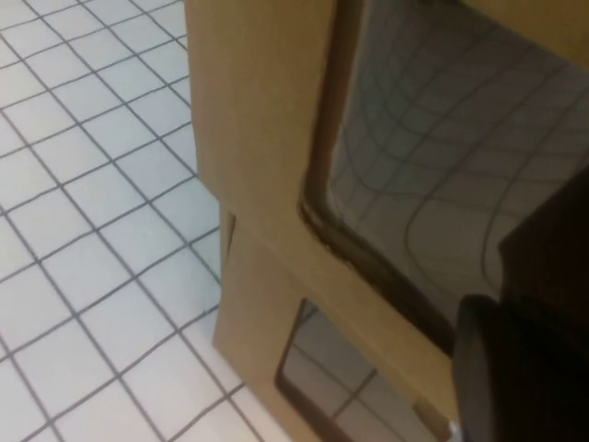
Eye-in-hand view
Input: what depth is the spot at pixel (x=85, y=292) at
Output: The camera is 35.7 cm from the spot at pixel (x=85, y=292).
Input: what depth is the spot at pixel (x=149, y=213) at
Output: The camera is 40.1 cm from the spot at pixel (x=149, y=213).
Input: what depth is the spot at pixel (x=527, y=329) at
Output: The camera is 9.5 cm from the spot at pixel (x=527, y=329).
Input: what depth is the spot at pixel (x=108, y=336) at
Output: The camera is 33.9 cm from the spot at pixel (x=108, y=336).
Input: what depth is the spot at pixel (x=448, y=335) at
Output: The camera is 15.6 cm from the spot at pixel (x=448, y=335).
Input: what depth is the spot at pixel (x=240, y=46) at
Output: The camera is 15.8 cm from the spot at pixel (x=240, y=46).
